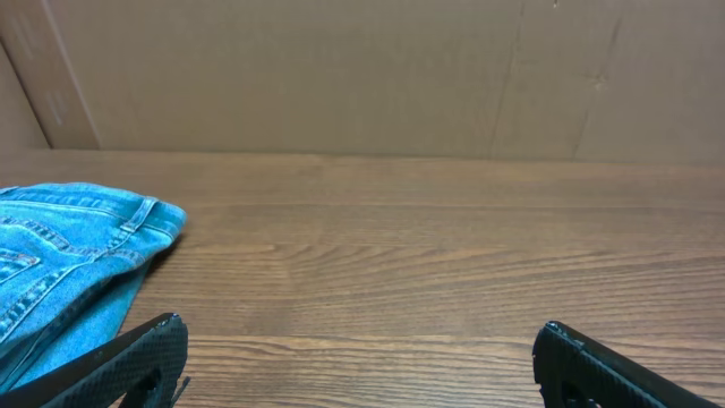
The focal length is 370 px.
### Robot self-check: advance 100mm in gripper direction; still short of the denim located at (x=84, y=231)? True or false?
True

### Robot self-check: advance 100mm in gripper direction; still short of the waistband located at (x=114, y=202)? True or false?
True

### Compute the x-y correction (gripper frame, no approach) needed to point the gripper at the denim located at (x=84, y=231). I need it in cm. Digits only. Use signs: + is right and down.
-25.8, 9.9

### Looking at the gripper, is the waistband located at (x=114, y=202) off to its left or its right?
left

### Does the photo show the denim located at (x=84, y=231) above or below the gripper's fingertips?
Above

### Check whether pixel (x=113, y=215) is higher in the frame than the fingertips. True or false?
True

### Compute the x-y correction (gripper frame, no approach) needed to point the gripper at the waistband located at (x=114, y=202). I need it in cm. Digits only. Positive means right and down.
-24.9, 8.6

